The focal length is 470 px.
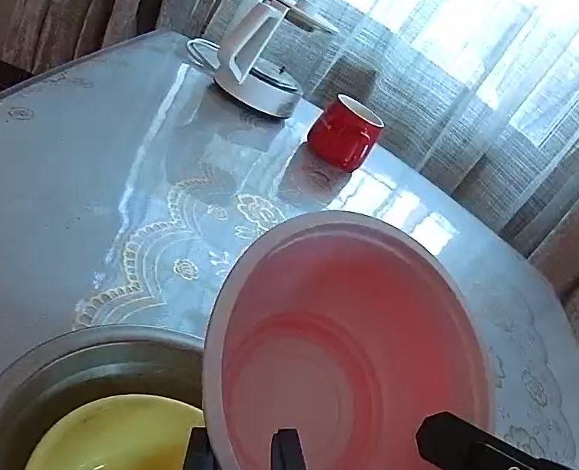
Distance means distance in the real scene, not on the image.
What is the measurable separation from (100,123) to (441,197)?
658 mm

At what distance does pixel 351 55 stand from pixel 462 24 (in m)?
0.292

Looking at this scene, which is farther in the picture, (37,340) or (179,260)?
(179,260)

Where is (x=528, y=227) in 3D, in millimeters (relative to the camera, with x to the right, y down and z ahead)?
(655, -43, 1180)

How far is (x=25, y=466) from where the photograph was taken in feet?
0.481

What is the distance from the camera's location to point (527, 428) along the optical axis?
0.459 metres

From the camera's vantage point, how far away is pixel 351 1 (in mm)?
1053

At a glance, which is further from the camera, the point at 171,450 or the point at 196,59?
the point at 196,59

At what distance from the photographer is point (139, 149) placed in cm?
44.3

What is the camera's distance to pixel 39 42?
1077 mm

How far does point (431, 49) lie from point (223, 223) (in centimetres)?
89.0

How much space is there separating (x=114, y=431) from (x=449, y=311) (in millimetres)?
148

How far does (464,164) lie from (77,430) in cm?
117.6

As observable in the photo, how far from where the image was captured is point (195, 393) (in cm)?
22.3

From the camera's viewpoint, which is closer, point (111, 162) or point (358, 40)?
point (111, 162)

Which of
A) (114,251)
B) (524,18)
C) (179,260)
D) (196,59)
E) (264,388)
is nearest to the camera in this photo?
(264,388)

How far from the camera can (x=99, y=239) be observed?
12.73 inches

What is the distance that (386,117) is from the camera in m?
1.131

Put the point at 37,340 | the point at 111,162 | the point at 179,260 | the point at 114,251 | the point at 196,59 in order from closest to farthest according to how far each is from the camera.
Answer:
the point at 37,340 → the point at 114,251 → the point at 179,260 → the point at 111,162 → the point at 196,59

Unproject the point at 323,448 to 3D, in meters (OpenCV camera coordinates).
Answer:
(0.015, 0.084, 0.174)

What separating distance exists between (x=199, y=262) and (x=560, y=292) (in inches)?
42.51

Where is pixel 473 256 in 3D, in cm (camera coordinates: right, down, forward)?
(30.9, 2.7, 75.1)

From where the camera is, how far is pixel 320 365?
187 mm
